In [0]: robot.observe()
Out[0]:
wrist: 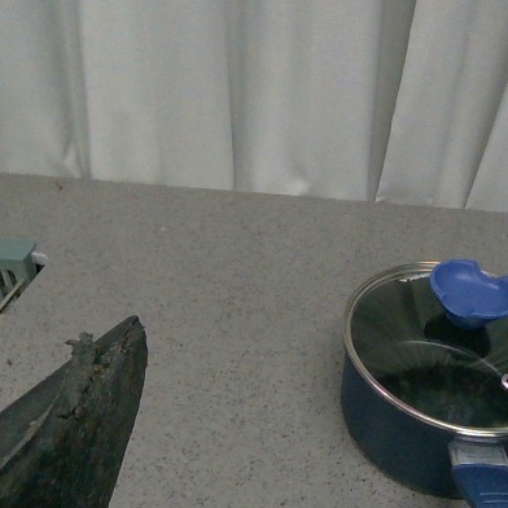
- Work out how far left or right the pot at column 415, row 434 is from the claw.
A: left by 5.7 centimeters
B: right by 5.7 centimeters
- B
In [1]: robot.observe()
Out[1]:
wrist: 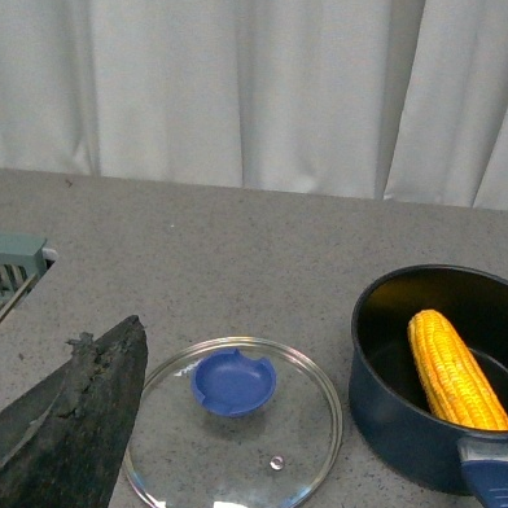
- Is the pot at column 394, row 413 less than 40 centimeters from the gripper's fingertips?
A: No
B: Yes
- B
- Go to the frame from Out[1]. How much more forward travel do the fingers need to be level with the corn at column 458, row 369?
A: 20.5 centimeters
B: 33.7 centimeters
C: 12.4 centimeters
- A
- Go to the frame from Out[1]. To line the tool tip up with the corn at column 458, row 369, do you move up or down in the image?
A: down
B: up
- A
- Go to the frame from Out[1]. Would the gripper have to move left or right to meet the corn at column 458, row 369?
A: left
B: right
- B
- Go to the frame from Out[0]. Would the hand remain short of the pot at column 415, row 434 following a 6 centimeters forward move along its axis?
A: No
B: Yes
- B
